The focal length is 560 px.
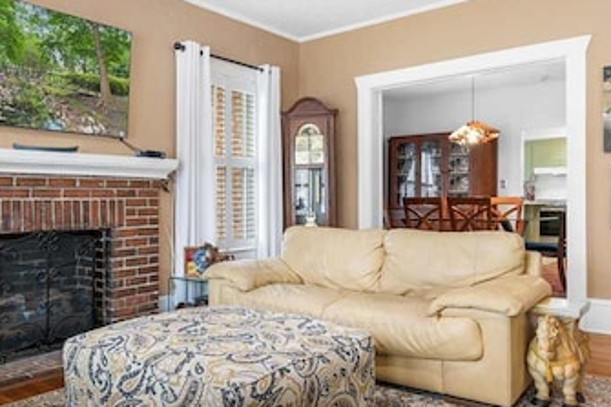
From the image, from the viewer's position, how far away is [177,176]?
173 inches

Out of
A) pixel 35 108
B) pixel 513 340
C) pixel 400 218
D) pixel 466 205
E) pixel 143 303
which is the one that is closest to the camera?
pixel 513 340

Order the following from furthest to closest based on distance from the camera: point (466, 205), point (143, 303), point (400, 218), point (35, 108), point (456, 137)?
point (400, 218) > point (456, 137) > point (466, 205) > point (143, 303) > point (35, 108)

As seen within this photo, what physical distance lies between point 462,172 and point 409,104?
1421 mm

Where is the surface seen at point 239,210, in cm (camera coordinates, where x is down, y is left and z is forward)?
(7, 63, 514)

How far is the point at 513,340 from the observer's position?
2733mm

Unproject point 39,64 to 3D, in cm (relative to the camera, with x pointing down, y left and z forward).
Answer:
(-90, 173, 340)

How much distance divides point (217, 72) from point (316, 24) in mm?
1188

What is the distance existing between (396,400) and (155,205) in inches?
90.1

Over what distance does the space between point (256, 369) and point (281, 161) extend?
3681 millimetres

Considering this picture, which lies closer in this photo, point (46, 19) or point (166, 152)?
point (46, 19)

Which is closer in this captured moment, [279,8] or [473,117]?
[279,8]

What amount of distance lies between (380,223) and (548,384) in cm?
279

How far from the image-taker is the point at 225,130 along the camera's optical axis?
498 centimetres

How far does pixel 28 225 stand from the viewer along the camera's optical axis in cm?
328

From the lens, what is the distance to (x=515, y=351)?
2.75 meters

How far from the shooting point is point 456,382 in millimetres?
2823

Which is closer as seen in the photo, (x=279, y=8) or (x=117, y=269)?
(x=117, y=269)

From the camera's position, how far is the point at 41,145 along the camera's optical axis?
11.4 ft

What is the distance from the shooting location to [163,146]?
4.37 meters

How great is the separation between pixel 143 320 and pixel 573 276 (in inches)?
129

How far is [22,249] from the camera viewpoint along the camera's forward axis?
339 centimetres

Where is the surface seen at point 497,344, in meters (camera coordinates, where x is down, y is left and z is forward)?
(0.65, -0.87, 2.71)
